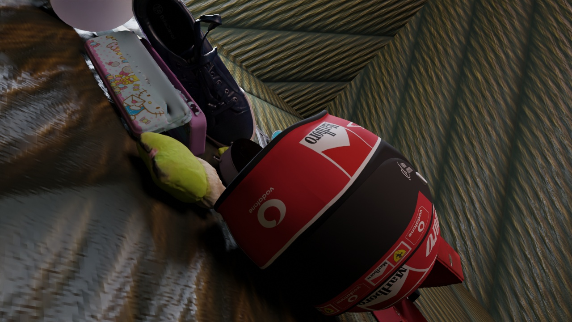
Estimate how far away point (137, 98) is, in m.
0.506
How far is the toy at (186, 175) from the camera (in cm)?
44.5
